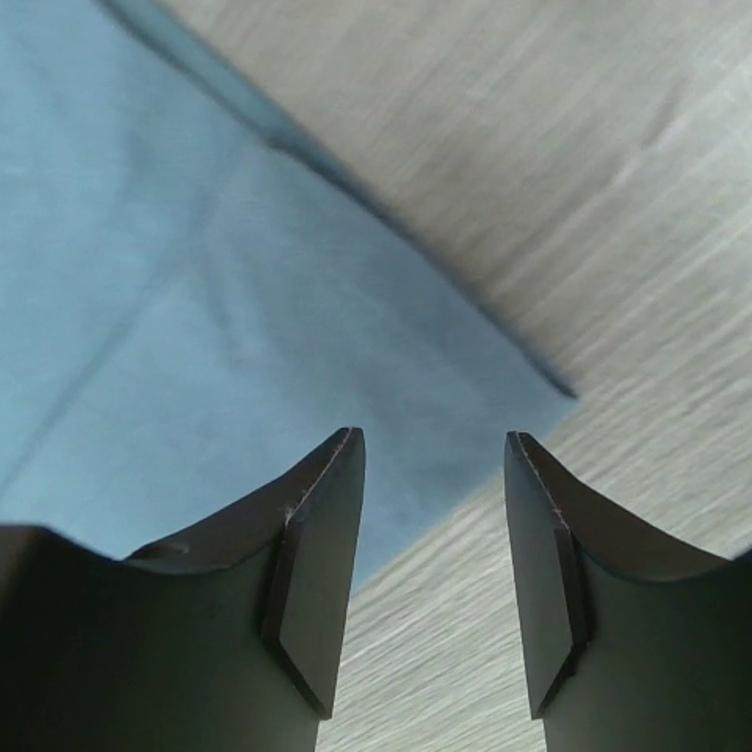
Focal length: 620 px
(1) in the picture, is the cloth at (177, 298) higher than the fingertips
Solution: yes
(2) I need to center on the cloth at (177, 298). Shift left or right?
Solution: left
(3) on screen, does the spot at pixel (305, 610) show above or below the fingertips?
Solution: below
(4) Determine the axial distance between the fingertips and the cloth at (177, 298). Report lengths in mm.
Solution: 57 mm
